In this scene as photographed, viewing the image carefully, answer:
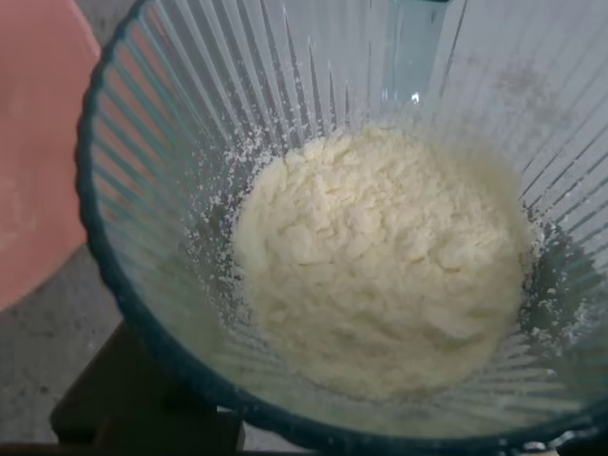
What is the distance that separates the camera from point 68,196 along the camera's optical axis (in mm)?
154

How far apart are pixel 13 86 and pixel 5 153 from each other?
0.026 m

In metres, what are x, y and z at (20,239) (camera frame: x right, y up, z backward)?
(-0.096, -0.004, -0.151)

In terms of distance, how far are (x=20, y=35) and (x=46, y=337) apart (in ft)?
0.424

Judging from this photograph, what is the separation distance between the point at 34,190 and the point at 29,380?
9.2cm

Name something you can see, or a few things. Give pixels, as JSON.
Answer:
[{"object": "cup", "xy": [602, 137]}]

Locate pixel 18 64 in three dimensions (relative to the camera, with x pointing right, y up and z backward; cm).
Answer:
(-10.6, 6.1, -16.7)

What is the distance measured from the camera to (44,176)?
0.533 feet

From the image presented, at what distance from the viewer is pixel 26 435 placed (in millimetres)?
194

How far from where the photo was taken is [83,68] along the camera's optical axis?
0.159m

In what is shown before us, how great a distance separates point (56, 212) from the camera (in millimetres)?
153

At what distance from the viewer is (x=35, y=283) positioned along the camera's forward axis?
0.440ft

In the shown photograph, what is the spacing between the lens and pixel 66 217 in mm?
150

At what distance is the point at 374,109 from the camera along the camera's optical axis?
12.5cm
